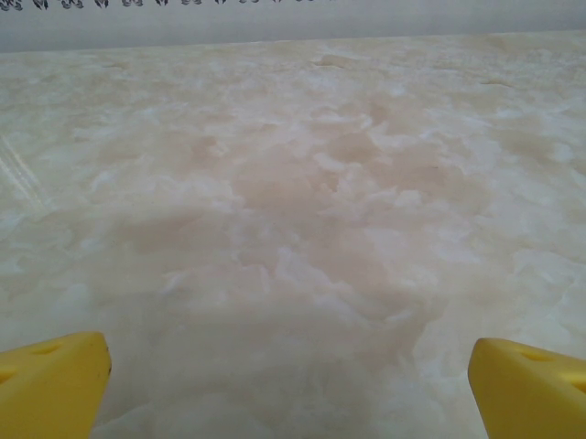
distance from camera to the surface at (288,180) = 243 mm
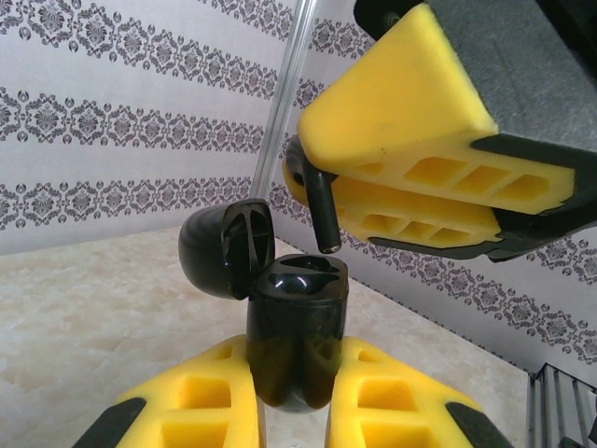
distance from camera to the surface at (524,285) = 683 mm
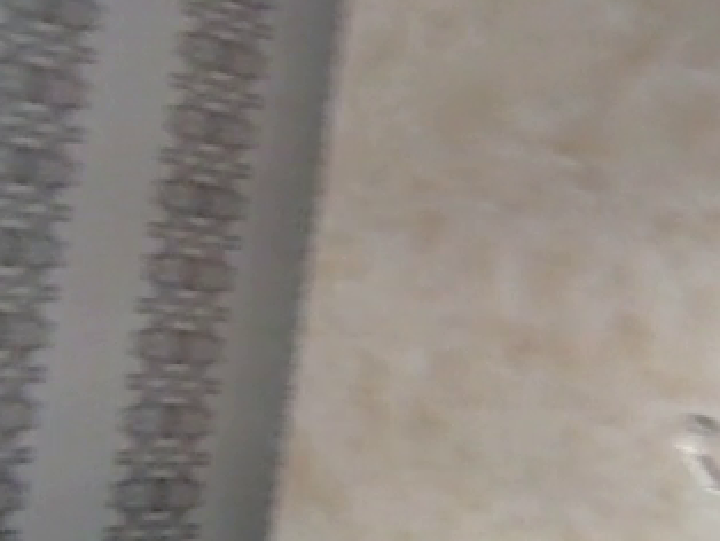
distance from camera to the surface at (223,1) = 767 mm
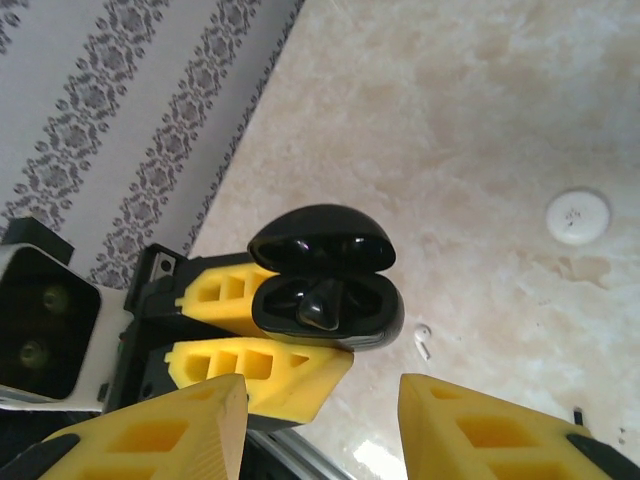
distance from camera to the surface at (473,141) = 439 mm
